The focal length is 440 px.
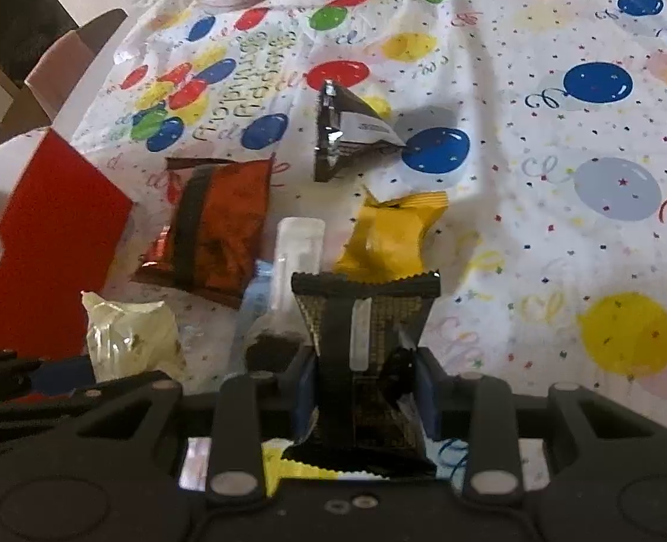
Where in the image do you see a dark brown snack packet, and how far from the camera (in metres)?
(367, 324), 0.137 metres

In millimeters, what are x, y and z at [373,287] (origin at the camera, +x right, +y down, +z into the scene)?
(13, 5, 147)

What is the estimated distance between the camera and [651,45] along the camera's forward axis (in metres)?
0.24

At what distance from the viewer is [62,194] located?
0.29 m

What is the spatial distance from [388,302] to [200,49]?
451mm

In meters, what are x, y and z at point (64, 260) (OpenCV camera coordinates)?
(-0.207, -0.006, 0.294)

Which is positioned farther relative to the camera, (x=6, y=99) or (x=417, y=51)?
(x=6, y=99)

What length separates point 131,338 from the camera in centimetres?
19.0

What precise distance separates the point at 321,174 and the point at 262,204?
0.04m

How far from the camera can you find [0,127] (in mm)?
642

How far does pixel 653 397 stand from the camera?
159 mm

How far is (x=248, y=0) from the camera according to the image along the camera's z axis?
46.1 centimetres

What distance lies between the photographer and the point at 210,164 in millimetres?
274

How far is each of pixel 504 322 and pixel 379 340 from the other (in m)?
0.10

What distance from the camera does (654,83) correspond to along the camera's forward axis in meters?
0.23

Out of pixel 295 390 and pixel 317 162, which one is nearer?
pixel 295 390

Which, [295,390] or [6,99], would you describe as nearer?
[295,390]

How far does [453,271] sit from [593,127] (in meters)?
0.13
